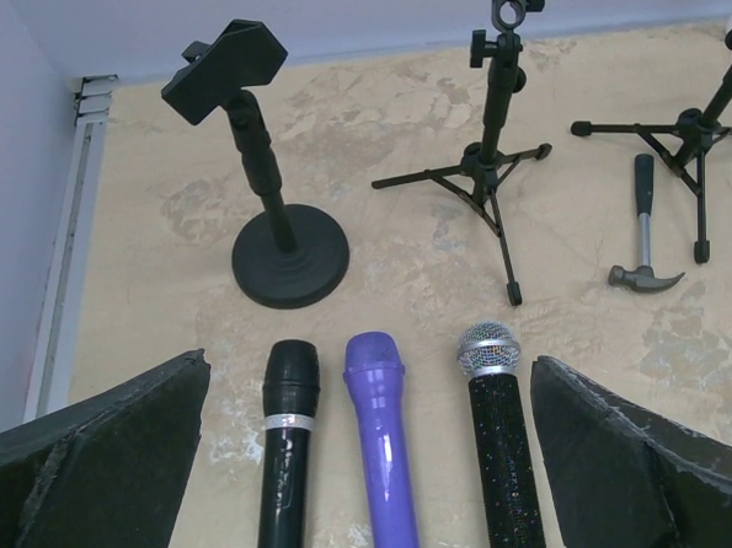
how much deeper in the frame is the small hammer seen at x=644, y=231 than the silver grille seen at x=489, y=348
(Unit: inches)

3.4 inches

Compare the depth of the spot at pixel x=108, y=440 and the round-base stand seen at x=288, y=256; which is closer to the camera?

the spot at pixel x=108, y=440

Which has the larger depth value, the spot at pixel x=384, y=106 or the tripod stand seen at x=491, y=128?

the spot at pixel x=384, y=106

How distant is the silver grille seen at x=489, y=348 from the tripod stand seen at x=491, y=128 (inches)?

6.9 inches

